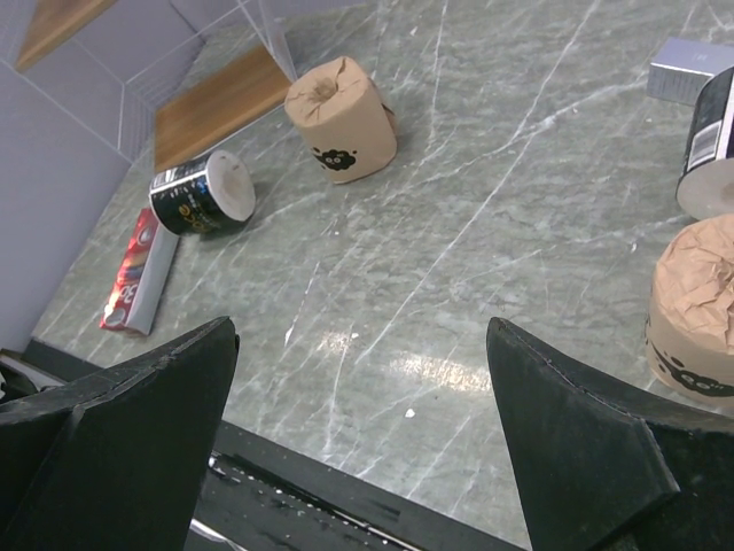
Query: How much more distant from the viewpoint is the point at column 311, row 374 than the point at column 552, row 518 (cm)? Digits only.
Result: 40.4
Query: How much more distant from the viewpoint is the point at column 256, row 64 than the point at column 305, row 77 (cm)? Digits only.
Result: 25.4
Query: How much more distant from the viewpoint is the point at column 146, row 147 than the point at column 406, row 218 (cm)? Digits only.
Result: 31.8
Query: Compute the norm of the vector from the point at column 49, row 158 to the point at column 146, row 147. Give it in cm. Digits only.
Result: 15.8
